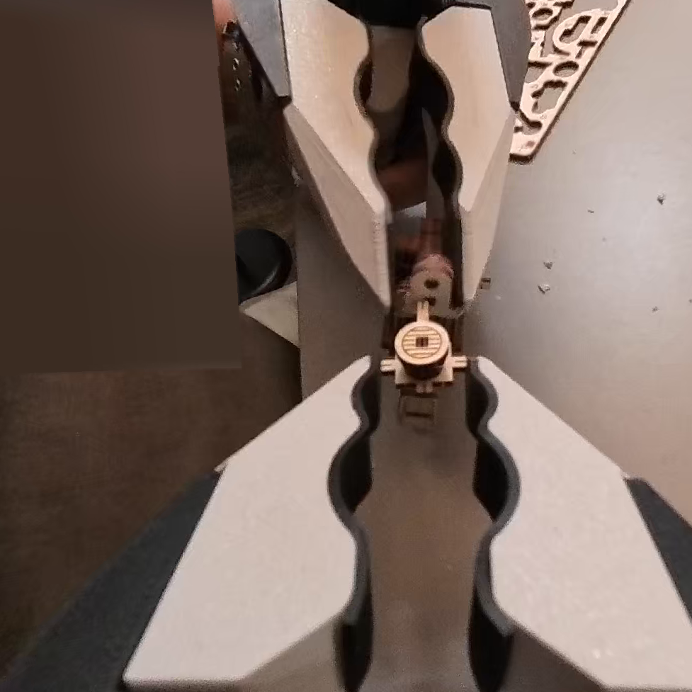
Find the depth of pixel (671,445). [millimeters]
194 millimeters

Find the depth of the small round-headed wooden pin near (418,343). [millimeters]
144 millimeters

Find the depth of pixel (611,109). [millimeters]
297 millimeters

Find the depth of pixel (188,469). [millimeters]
251 millimeters

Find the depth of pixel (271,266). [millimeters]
1351 millimeters

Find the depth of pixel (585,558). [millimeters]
72 millimeters

